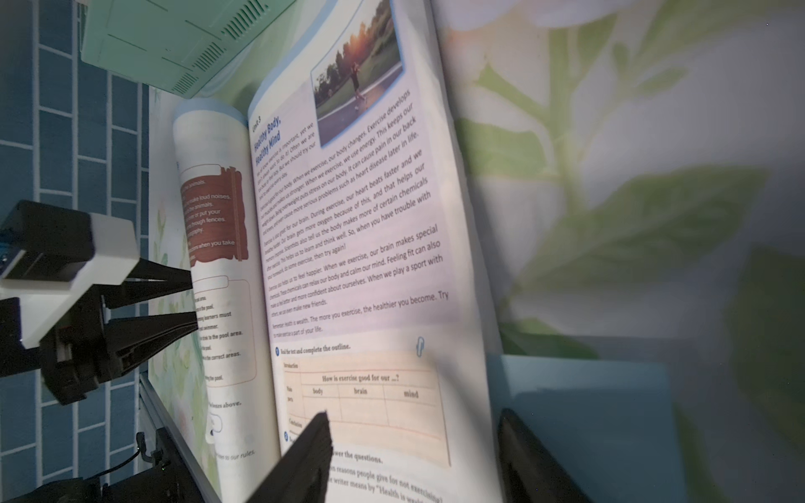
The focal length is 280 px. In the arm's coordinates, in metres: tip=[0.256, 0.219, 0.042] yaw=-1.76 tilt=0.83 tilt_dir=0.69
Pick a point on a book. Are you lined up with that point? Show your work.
Book: pixel (345, 311)
Going straight down, the gripper lands at: (442, 393)
Error right in the picture ≈ -0.057 m
Error up in the picture ≈ 0.025 m
Picture right, in the arm's axes = (cos(yaw), sin(yaw)) = (cos(-1.76), sin(-1.76)) = (-0.188, -0.982)
Picture up, in the arm's axes = (-sin(yaw), cos(yaw)) = (0.982, -0.188)
Move = error right × picture right + error up × picture up = -0.057 × (-0.188, -0.982) + 0.025 × (0.982, -0.188) = (0.035, 0.051) m
Goal = tip + move = (0.256, 0.219) + (0.035, 0.051) = (0.291, 0.270) m
Length of the move = √(0.035² + 0.051²) = 0.062 m
Lined up (within 0.02 m)? 0.062 ≥ 0.02, so no
